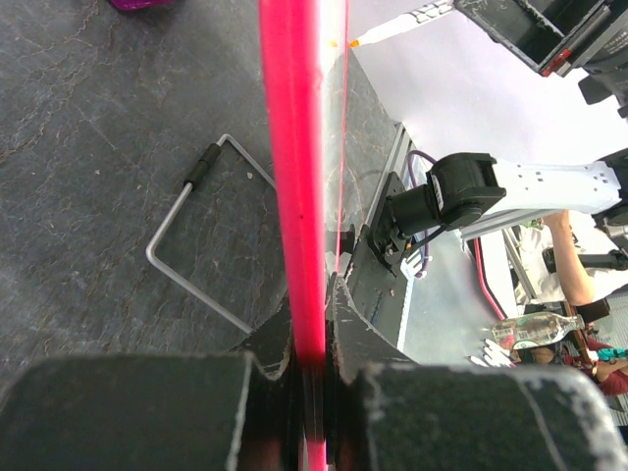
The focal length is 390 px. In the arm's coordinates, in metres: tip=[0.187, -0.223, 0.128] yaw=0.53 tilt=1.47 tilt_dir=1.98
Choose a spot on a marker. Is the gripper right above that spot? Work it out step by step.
Marker: pixel (399, 28)
Where the gripper would land: (147, 345)
Offset right in the image ≈ 0.036 m
Offset up in the image ≈ 0.177 m
Image right, in the arm's axes = (cos(yaw), sin(yaw)) = (cos(0.53), sin(0.53)) = (0.863, 0.506)
Image up, in the arm's axes = (-sin(yaw), cos(yaw)) = (-0.506, 0.863)
Move = offset right · image right + offset up · image up = 0.036 · (0.863, 0.506) + 0.177 · (-0.506, 0.863) = (-0.058, 0.171) m
New position = tip + move = (0.187, -0.223) + (-0.058, 0.171) = (0.129, -0.052) m
Length of the move = √((-0.058)² + 0.171²) = 0.181 m
Lined up (within 0.02 m)? 0.181 ≥ 0.02, so no
